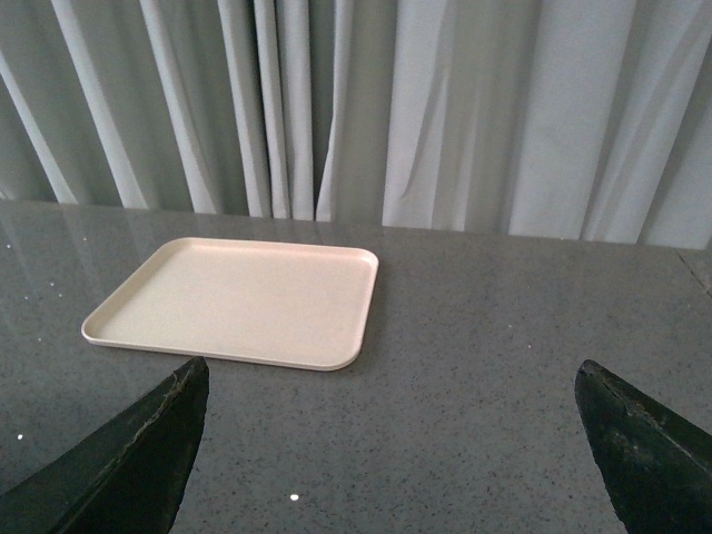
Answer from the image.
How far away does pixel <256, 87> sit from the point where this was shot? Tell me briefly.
About 62.1 centimeters.

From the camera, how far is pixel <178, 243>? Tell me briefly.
Approximately 63.9 centimeters.

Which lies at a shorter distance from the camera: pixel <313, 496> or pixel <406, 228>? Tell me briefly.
Pixel <313, 496>, by the look of it.

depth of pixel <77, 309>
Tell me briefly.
Approximately 52.5 centimeters.

